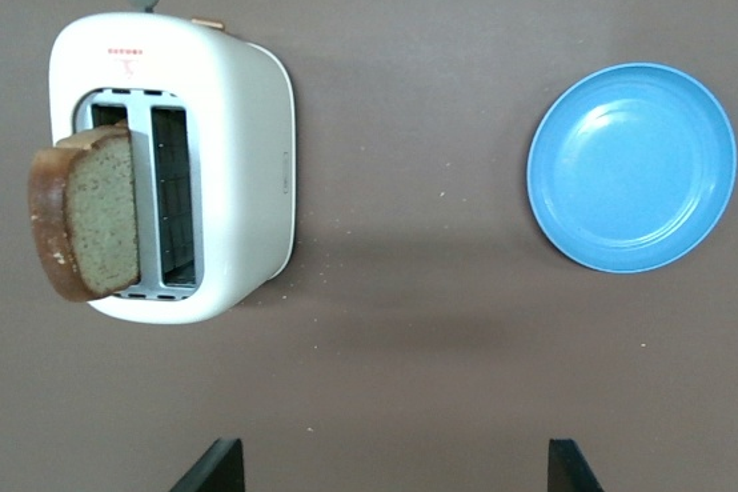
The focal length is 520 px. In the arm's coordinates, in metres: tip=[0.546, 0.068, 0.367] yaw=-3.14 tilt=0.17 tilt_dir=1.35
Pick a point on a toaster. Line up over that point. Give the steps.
Toaster: pixel (203, 98)
Where the gripper would land: (434, 222)
Gap right in the image: about -0.151 m
Gap up in the image: about 0.119 m
Image right, in the arm's axes = (cos(yaw), sin(yaw)) = (cos(-3.14), sin(-3.14)) = (-1.000, -0.002)
Image up, in the arm's axes = (-sin(yaw), cos(yaw)) = (0.002, -1.000)
Move = gap right * image right + gap up * image up = -0.151 * (-1.000, -0.002) + 0.119 * (0.002, -1.000) = (0.151, -0.119) m
New position = tip + move = (0.546, 0.068) + (0.151, -0.119) = (0.697, -0.051) m
Distance to move = sqrt(0.151^2 + (-0.119)^2) = 0.192 m
Already lined up (within 0.02 m)? 0.192 >= 0.02, so no
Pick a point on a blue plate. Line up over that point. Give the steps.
Blue plate: pixel (632, 167)
Where the gripper would land: (434, 222)
Gap right in the image: about 0.196 m
Gap up in the image: about 0.054 m
Image right, in the arm's axes = (cos(yaw), sin(yaw)) = (cos(-3.14), sin(-3.14)) = (-1.000, -0.002)
Image up, in the arm's axes = (-sin(yaw), cos(yaw)) = (0.002, -1.000)
Move = gap right * image right + gap up * image up = 0.196 * (-1.000, -0.002) + 0.054 * (0.002, -1.000) = (-0.196, -0.054) m
New position = tip + move = (0.546, 0.068) + (-0.196, -0.054) = (0.350, 0.014) m
Distance to move = sqrt((-0.196)^2 + (-0.054)^2) = 0.203 m
Already lined up (within 0.02 m)? 0.203 >= 0.02, so no
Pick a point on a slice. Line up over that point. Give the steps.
Slice: pixel (81, 178)
Where the gripper would land: (434, 222)
Gap right in the image: about -0.205 m
Gap up in the image: about 0.071 m
Image right, in the arm's axes = (cos(yaw), sin(yaw)) = (cos(-3.14), sin(-3.14)) = (-1.000, -0.002)
Image up, in the arm's axes = (-sin(yaw), cos(yaw)) = (0.002, -1.000)
Move = gap right * image right + gap up * image up = -0.205 * (-1.000, -0.002) + 0.071 * (0.002, -1.000) = (0.205, -0.071) m
New position = tip + move = (0.546, 0.068) + (0.205, -0.071) = (0.751, -0.003) m
Distance to move = sqrt(0.205^2 + (-0.071)^2) = 0.217 m
Already lined up (within 0.02 m)? 0.217 >= 0.02, so no
